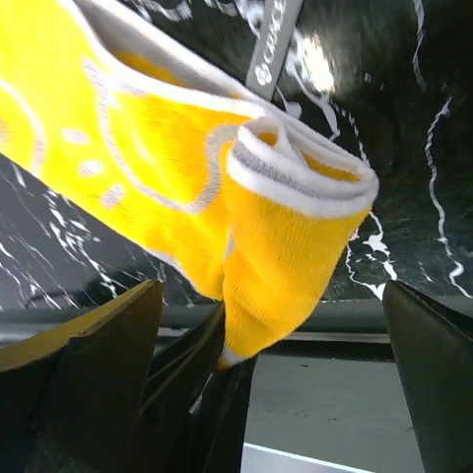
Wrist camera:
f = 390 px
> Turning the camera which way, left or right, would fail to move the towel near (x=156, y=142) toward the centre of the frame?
right
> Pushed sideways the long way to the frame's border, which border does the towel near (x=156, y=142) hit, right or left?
right
